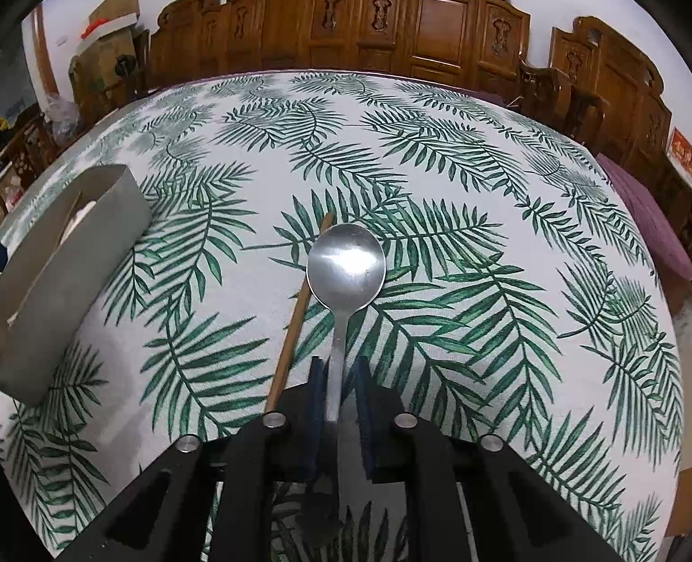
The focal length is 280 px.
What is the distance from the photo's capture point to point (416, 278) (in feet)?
0.528

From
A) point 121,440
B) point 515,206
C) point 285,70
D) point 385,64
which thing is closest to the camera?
point 121,440

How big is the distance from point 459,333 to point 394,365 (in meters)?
0.041

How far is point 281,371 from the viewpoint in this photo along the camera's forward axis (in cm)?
12.5

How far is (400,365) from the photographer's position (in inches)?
5.12

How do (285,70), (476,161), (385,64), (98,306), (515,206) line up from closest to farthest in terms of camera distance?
(98,306) < (515,206) < (476,161) < (385,64) < (285,70)

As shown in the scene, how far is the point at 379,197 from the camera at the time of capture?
205 millimetres

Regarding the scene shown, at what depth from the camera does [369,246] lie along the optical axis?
15.5cm

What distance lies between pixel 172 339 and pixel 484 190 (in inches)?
10.34

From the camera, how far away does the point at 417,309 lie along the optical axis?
0.149m

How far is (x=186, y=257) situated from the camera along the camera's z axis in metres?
0.171

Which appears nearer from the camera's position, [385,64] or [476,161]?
[476,161]

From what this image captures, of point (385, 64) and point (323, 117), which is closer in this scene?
point (323, 117)

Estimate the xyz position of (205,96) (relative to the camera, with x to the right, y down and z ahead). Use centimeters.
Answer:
(-28.6, -39.0, 43.5)

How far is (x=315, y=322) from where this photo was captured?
14.3 centimetres

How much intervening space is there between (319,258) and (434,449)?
0.374ft

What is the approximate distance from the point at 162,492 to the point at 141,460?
8.4 centimetres

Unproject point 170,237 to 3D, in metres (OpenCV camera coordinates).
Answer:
(-0.133, -0.035, 0.181)

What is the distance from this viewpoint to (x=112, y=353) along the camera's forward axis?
12.6 centimetres

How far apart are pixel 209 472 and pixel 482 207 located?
23.9cm

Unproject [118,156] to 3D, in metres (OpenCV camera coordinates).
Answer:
(-0.356, -0.206, 0.302)

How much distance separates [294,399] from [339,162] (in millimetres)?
207

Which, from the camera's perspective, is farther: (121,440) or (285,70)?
(285,70)
